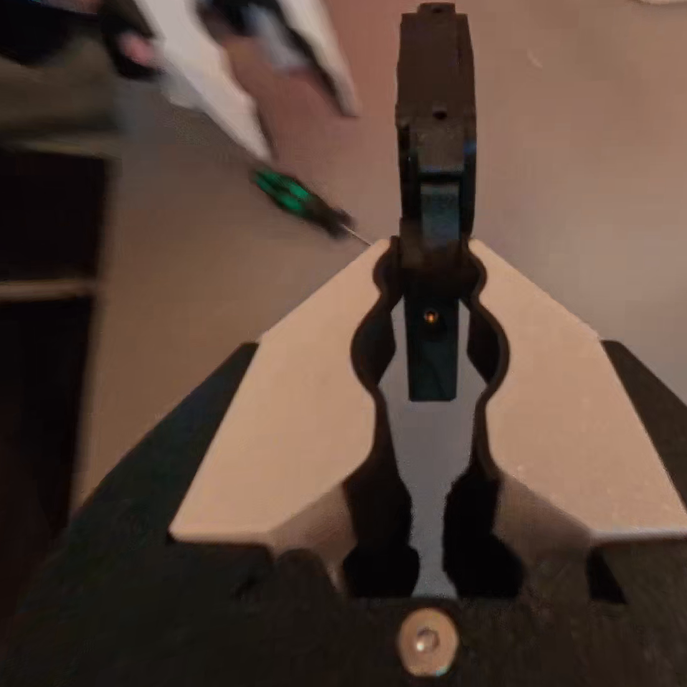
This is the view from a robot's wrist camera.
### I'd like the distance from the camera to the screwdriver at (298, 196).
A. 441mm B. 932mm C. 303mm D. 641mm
C

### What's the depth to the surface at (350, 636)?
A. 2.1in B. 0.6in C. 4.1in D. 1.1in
A

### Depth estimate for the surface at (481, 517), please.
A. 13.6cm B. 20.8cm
B

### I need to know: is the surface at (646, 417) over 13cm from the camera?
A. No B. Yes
A

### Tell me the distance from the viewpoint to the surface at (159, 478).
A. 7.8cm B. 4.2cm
A

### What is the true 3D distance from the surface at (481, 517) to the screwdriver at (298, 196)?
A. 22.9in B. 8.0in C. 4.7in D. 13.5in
B

